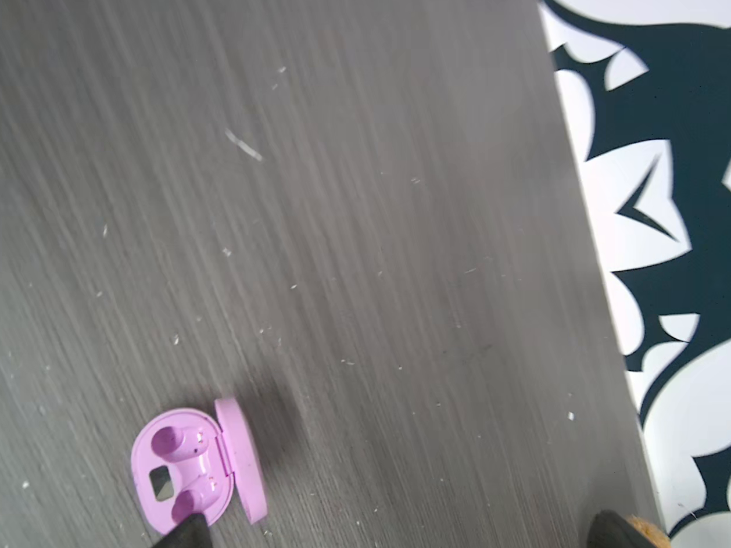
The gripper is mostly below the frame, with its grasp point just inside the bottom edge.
Give me the depth of the pink charging case seen at x=194, y=455.
Answer:
20.0 cm
How far should you strafe to line up with the pink charging case seen at x=194, y=455?
Answer:
11.1 cm left
